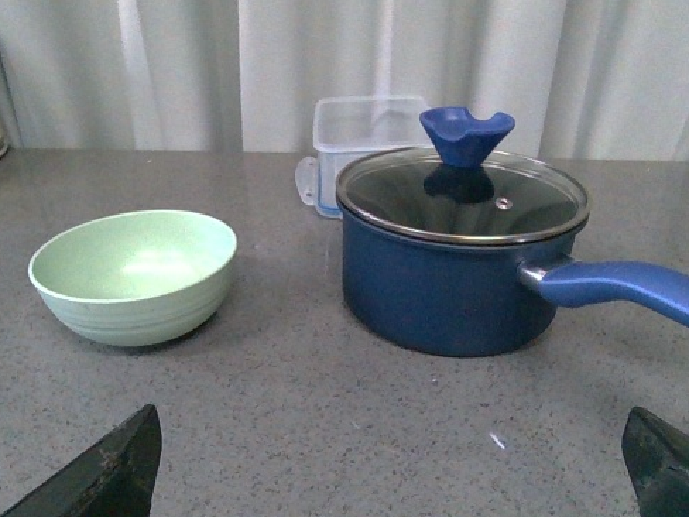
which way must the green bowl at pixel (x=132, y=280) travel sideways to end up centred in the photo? right
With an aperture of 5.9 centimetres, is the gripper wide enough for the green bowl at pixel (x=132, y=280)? no
